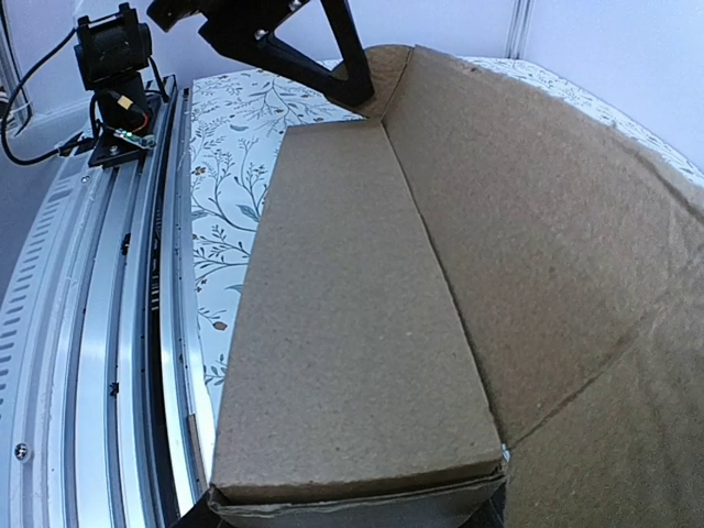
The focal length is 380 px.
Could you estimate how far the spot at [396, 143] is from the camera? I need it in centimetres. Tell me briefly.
Estimated at 15.0 centimetres.
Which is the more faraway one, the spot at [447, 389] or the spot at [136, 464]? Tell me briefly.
The spot at [136, 464].
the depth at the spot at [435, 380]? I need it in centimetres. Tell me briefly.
It's 6.6 centimetres away.
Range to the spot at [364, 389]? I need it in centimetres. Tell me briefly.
I'd say 6.5 centimetres.
